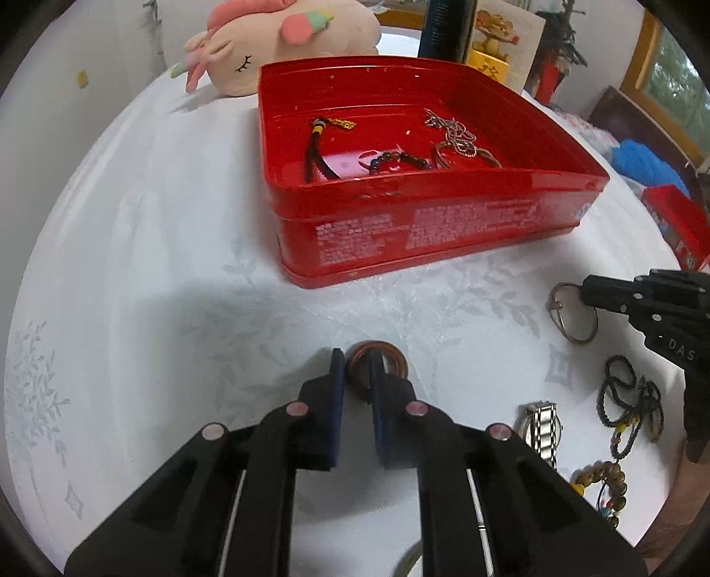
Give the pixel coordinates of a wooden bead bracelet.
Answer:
[608, 484]

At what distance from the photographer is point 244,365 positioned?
4.88 inches

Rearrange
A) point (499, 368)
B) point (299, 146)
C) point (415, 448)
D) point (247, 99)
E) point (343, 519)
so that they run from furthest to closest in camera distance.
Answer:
point (247, 99)
point (299, 146)
point (499, 368)
point (343, 519)
point (415, 448)

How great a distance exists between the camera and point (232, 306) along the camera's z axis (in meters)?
0.138

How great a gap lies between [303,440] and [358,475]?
5.2 centimetres

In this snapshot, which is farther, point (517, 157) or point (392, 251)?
point (517, 157)

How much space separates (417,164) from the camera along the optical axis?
20.3 centimetres

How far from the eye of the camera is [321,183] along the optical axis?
88 millimetres

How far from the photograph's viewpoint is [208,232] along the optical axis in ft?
0.534

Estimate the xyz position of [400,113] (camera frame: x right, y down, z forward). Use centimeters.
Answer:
(5.1, -20.3, 25.9)

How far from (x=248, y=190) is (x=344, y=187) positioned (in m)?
0.125

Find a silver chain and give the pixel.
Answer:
(457, 132)

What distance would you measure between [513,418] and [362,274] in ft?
0.373

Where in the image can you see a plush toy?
(289, 31)

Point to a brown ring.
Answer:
[391, 357]

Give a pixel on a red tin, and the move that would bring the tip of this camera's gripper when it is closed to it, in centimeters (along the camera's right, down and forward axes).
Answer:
[422,231], offset (3.2, -6.4, -0.3)

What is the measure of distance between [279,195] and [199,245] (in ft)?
0.333

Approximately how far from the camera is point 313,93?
23.4 cm

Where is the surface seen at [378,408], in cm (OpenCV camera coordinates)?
(0.7, 3.7, 8.1)

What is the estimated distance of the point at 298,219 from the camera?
10.0cm

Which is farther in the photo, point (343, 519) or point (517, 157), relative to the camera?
point (517, 157)

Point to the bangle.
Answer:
(572,315)

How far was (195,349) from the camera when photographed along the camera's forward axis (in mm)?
125
